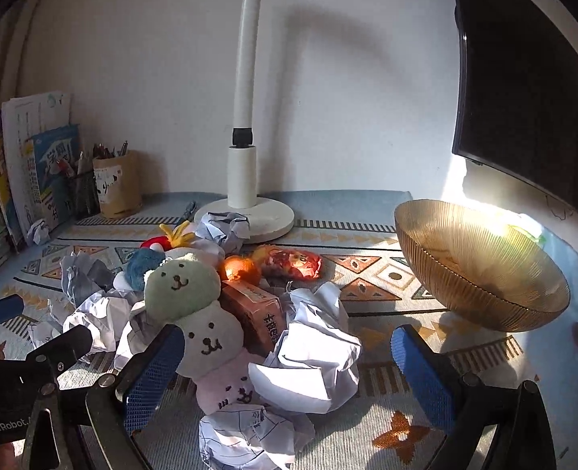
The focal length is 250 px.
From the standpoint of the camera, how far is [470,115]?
30.2 cm

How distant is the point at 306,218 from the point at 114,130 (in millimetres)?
450

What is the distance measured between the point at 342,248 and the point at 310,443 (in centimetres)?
26.0

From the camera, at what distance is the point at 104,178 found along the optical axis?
1.154 ft

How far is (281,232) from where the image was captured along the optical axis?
1.142ft

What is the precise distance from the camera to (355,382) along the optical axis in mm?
106

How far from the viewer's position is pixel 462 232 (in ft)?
1.120

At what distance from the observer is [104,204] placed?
374 mm

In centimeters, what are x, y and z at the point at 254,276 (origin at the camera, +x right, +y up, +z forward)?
(-3.0, -3.6, 21.1)

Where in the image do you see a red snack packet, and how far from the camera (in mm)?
[294, 264], 264 mm

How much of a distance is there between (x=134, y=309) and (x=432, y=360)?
16.7 centimetres

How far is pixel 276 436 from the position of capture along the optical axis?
0.083 m

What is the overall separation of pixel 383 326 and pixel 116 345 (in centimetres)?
23.1

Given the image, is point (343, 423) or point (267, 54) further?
point (267, 54)

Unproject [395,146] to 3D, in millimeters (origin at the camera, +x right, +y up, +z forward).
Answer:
(208, 178, 436)

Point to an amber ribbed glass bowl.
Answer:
(480, 276)

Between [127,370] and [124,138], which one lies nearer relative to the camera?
[127,370]

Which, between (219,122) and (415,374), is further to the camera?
(219,122)

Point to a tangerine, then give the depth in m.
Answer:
[239, 270], 0.205 m

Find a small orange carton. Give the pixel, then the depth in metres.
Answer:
(257, 312), 0.153 metres

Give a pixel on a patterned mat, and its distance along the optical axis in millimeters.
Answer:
(368,445), 111 millimeters

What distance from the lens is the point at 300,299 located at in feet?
0.495

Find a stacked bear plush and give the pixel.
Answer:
[199, 316]
